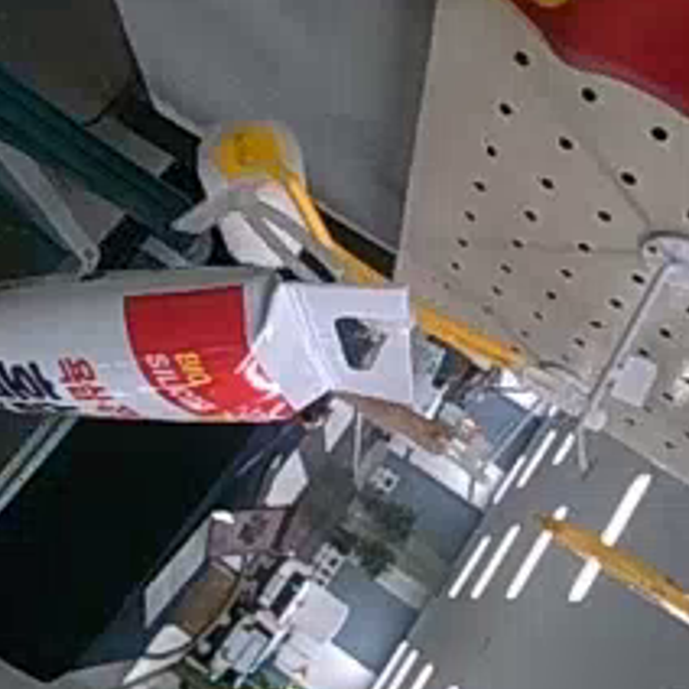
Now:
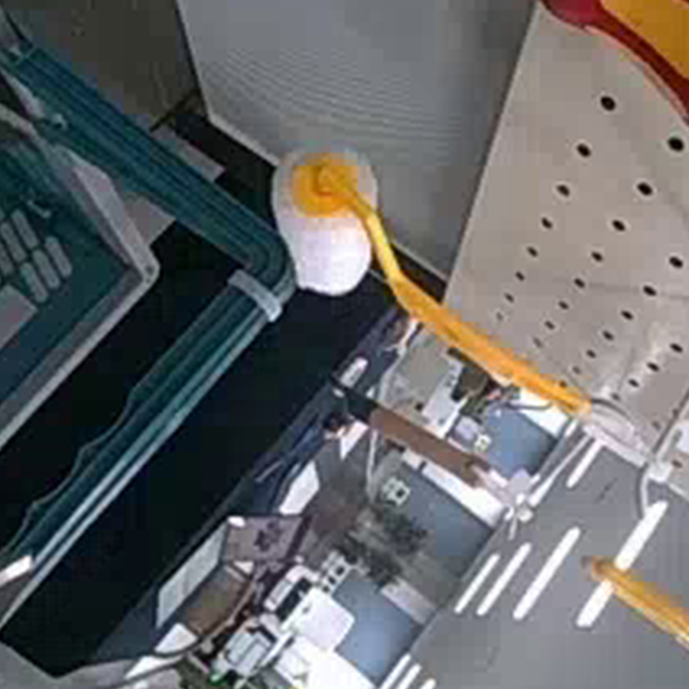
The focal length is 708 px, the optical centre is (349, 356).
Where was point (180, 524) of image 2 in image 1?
[163, 523]
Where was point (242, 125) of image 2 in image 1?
[183, 109]
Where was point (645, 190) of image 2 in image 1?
[566, 145]
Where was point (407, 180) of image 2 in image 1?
[349, 155]
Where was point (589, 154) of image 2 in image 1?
[511, 113]
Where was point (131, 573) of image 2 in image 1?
[116, 574]
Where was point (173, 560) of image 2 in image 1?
[157, 559]
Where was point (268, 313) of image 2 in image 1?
moved
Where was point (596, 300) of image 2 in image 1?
[535, 261]
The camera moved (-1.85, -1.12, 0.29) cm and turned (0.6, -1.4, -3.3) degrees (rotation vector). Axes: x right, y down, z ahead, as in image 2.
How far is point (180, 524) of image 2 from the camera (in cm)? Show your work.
In image 1: (163, 523)
Lens distortion: small
With the camera's turn undone = (163, 523) rotated by (-0.6, 1.4, 3.3) degrees = (171, 519)
Parallax in x = 171 - 180 = -9 px, too small to triangulate
Depth by eye ≈ 152.6 cm
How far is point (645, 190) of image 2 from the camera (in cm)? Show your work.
In image 1: (566, 145)
Lens distortion: small
With the camera's turn undone = (566, 145) rotated by (-0.6, 1.4, 3.3) degrees = (596, 165)
Parallax in x = 596 - 645 = -49 px
Pixels from centre = 596 - 349 = 247 px
Depth = (focal length · move right - pixels from centre · move ahead) / parallax = (708 · (-1.85) - 247 · 0.29) / (-49) = (-1309.8 - 71.63) / (-49) = -1381.43 / (-49) = 28.2 cm
